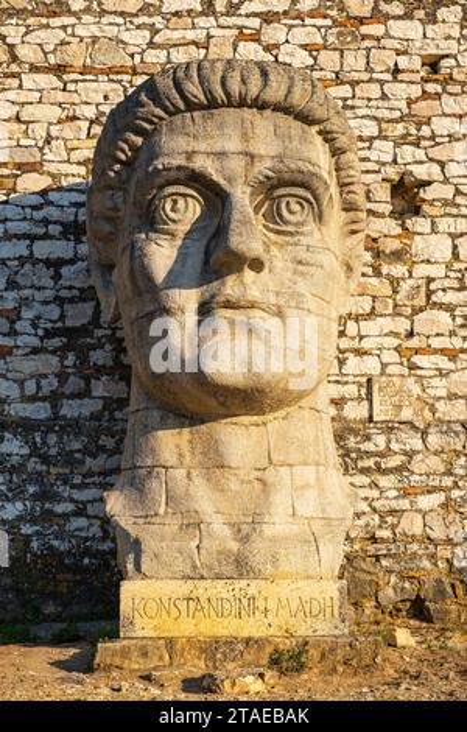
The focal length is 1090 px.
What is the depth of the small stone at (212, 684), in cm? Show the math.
Endpoints: (200, 683), (222, 683)
True size ≈ 10.6 cm
Apparent size = 222 - 200 = 22 px
Distance = focal length × true size / apparent size = 1090 × 10.6 / 22 = 525.2 cm
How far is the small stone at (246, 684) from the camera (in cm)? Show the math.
Endpoints: (222, 685), (265, 684)
True size ≈ 19.8 cm
Apparent size = √((265 - 222)² + (685 - 684)²) = 43 px
Distance = focal length × true size / apparent size = 1090 × 19.8 / 43 = 501.9 cm
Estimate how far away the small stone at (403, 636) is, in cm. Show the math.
Endpoints: (387, 639), (415, 639)
True size ≈ 16.7 cm
Apparent size = 415 - 387 = 28 px
Distance = focal length × true size / apparent size = 1090 × 16.7 / 28 = 650.1 cm
